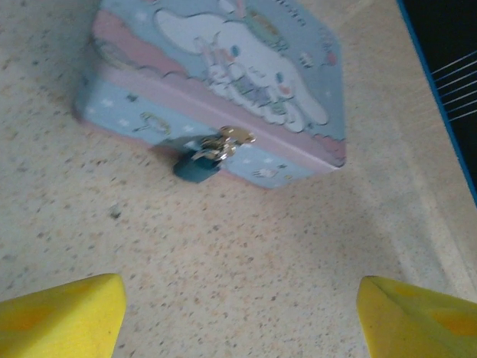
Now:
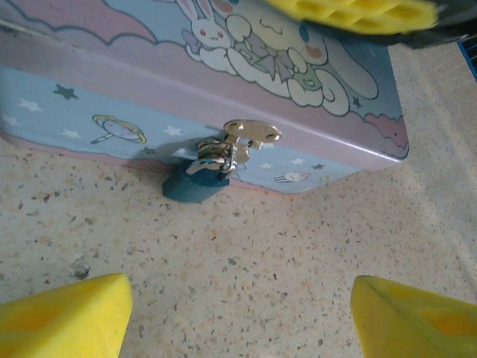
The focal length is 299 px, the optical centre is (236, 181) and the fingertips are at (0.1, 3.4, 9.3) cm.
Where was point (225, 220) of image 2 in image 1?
[214, 198]
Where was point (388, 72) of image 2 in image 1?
[339, 107]
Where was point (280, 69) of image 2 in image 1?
[260, 98]
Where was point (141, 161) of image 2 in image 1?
[161, 147]
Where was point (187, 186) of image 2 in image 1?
[191, 168]
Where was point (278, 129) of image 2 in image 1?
[255, 135]
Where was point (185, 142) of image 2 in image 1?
[194, 137]
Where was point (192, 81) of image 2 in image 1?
[204, 101]
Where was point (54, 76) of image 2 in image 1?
[129, 89]
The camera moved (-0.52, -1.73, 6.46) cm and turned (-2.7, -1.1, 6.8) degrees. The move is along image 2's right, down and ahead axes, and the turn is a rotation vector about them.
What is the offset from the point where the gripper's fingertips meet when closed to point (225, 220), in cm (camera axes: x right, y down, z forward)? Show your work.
Same point in image 1: (214, 198)
Lens distortion: small
Corrected for the turn = (214, 198) rotated by (2.7, 1.1, -6.8) degrees = (221, 186)
Disparity in y = 186 - 220 = -34 px
Pixels from centre = 186 - 181 = 5 px
Depth = (focal length × move down - pixels from centre × move ahead) / disparity = (299 × (-1.73) - 5 × 6.46) / (-34) = (-517.27 - 32.3) / (-34) = -549.57 / (-34) = 16.2 cm
Right of the camera = (x - centre x) × depth / focal length = (225 - 236) × 16.2 / 299 = -0.6 cm
Down from the camera = (y - centre y) × depth / focal length = (220 - 181) × 16.2 / 299 = 2.1 cm
From the fingertips = (right, down, depth) - fingertips = (-0.6, 2.1, 16.2) - (0.1, 3.4, 9.3) = (-0.7, -1.3, 6.9) cm
Is that point where the fingertips would close? no
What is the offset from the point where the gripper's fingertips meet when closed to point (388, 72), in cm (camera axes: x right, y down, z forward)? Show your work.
Same point in image 1: (339, 107)
Lens distortion: small
Corrected for the turn = (339, 107) rotated by (2.7, 1.1, -6.8) degrees = (336, 79)
Disparity in x = 336 - 388 = -52 px
Pixels from centre = 336 - 236 = 100 px
Depth = (focal length × move right - pixels from centre × move ahead) / disparity = (299 × (-0.52) - 100 × 6.46) / (-52) = (-155.48 - 646) / (-52) = -801.48 / (-52) = 15.4 cm
Right of the camera = (x - centre x) × depth / focal length = (388 - 236) × 15.4 / 299 = 7.8 cm
Down from the camera = (y - centre y) × depth / focal length = (72 - 181) × 15.4 / 299 = -5.6 cm
From the fingertips = (right, down, depth) - fingertips = (7.8, -5.6, 15.4) - (0.1, 3.4, 9.3) = (7.7, -9.0, 6.1) cm
Is that point where the fingertips would close? no
